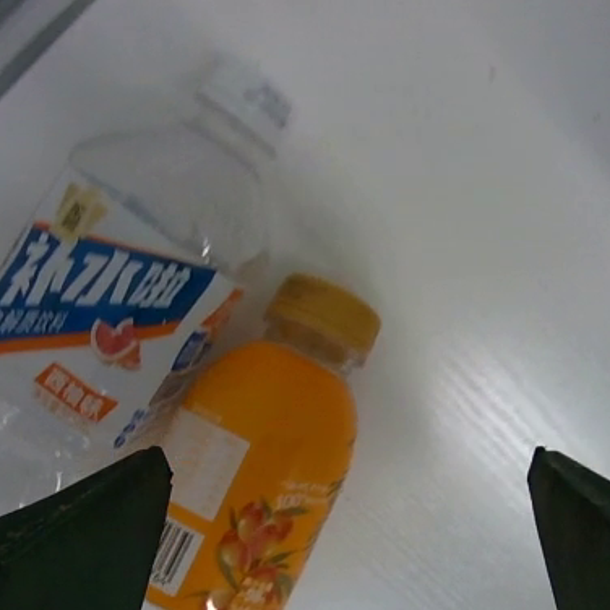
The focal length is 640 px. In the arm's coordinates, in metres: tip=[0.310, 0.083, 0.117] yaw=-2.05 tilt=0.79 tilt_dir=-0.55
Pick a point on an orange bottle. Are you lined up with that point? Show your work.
Orange bottle: at (260, 440)
Where the gripper would land if lowered vertically: (340, 422)
Error right in the image ≈ -0.025 m
Error up in the image ≈ -0.004 m
Image right, in the arm's axes = (cos(yaw), sin(yaw)) = (cos(-2.05), sin(-2.05)) = (-0.461, -0.887)
Image up, in the arm's axes = (-sin(yaw), cos(yaw)) = (0.887, -0.461)
Move = error right * image right + error up * image up = -0.025 * (-0.461, -0.887) + (-0.004) * (0.887, -0.461) = (0.008, 0.024) m
Goal = tip + move = (0.310, 0.083) + (0.008, 0.024) = (0.318, 0.107) m
Distance to move = sqrt(0.008^2 + 0.024^2) = 0.025 m
Lined up (within 0.02 m)? 0.025 >= 0.02, so no
